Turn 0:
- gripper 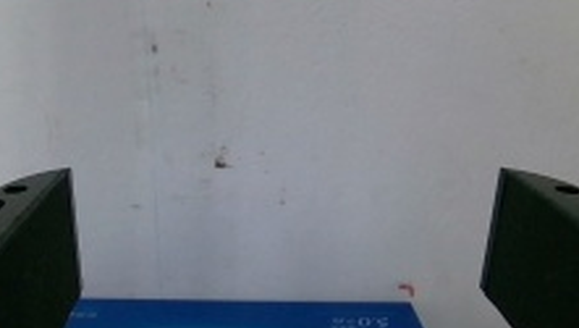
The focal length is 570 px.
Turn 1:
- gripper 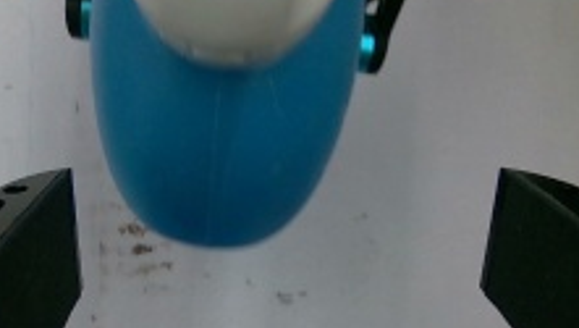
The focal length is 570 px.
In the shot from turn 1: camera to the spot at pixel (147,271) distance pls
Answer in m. The depth is 0.291 m.
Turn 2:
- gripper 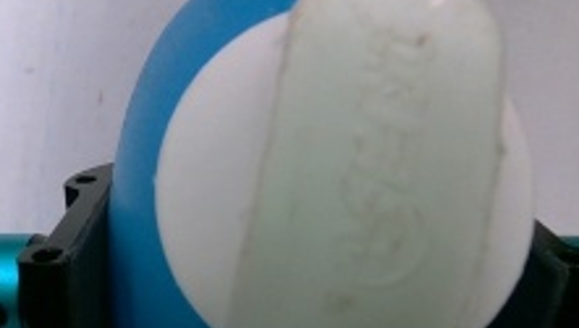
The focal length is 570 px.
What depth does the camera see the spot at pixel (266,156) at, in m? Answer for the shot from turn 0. Somewhere near 0.329 m.
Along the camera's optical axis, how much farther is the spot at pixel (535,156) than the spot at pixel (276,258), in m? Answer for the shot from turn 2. About 0.235 m further away.
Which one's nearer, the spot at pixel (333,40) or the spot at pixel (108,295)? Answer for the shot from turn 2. The spot at pixel (333,40) is closer to the camera.
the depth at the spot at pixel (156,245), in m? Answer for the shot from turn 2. That's 0.078 m.
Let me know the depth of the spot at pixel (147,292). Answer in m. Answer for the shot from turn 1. Roughly 0.290 m.
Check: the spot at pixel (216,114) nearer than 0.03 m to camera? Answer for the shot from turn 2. no
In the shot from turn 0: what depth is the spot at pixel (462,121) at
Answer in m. It's 0.329 m away.
